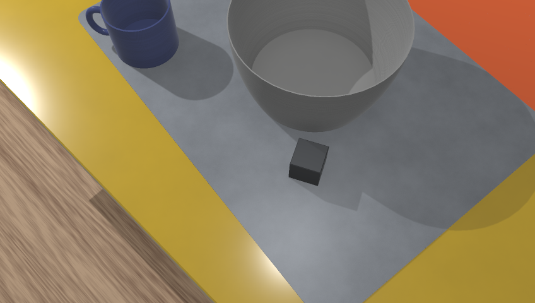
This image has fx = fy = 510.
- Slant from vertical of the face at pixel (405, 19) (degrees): 4
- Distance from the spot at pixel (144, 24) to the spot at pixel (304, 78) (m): 0.27
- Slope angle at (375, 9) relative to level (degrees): 78
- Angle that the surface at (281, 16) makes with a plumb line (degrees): 17
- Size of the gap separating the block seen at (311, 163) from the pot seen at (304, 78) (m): 0.02
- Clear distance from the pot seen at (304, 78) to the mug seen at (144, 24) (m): 0.10
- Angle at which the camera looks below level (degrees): 62
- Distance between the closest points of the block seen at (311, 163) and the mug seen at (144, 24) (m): 0.25
